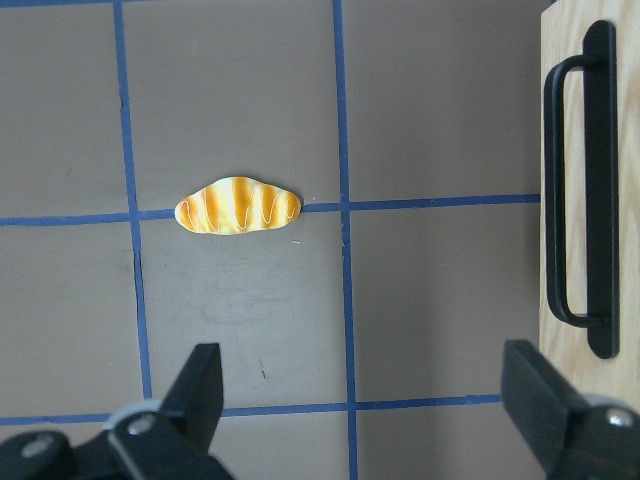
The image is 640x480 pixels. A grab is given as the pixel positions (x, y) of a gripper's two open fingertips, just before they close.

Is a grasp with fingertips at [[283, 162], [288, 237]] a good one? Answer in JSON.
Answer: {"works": false, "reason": "off_balance"}

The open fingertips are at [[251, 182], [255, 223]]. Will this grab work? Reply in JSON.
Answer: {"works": false, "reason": "too_narrow"}

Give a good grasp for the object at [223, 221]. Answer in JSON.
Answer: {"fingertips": [[239, 168], [240, 242]]}

